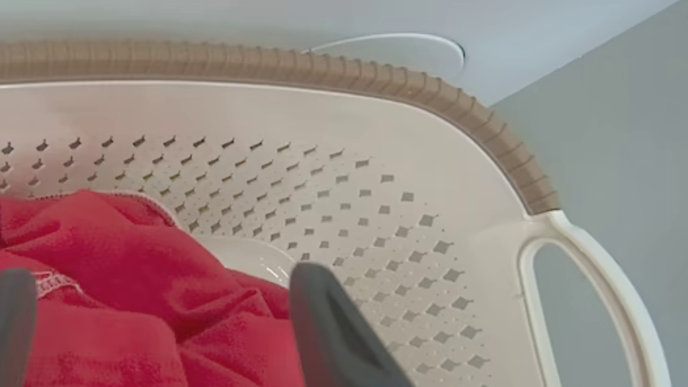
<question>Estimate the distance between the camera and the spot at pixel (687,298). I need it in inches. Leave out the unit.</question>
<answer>22.0</answer>
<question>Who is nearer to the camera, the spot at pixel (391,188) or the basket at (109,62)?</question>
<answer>basket at (109,62)</answer>
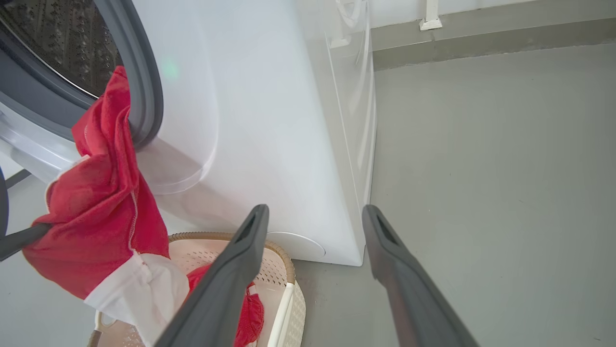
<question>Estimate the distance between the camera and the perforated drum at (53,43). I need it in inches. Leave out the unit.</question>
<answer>15.7</answer>
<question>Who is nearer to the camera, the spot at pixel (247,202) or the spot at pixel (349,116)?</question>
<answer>spot at pixel (349,116)</answer>
